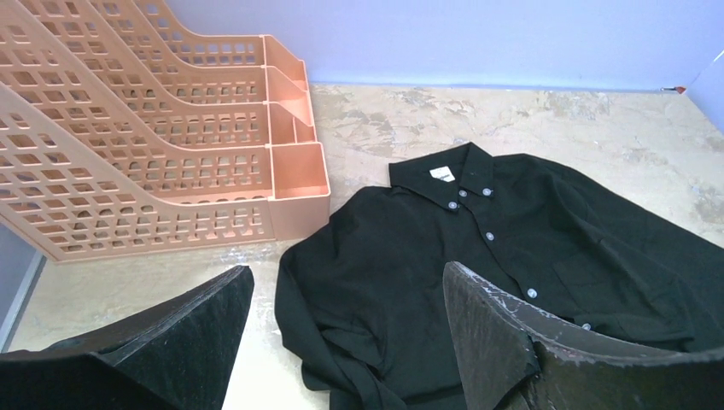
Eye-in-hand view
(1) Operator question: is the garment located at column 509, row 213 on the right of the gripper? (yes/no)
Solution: Yes
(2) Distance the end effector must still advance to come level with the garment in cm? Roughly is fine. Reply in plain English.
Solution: Close to 26 cm.
